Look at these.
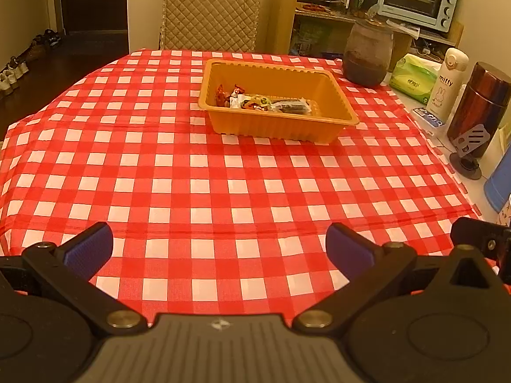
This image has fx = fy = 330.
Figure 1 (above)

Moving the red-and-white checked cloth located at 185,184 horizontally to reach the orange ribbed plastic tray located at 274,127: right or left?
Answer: right
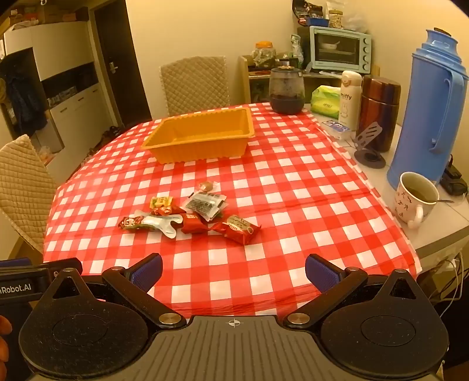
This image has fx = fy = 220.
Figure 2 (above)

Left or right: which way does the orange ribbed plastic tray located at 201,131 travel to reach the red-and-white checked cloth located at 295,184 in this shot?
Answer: right
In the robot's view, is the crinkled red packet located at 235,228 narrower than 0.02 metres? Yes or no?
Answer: no
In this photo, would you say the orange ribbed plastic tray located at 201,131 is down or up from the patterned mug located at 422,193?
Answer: up
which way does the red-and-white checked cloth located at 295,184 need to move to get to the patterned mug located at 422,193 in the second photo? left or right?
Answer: right
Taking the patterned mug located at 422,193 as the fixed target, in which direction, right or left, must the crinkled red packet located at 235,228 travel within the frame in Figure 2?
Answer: right
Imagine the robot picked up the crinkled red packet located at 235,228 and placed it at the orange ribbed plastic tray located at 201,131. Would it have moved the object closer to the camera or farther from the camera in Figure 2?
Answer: farther
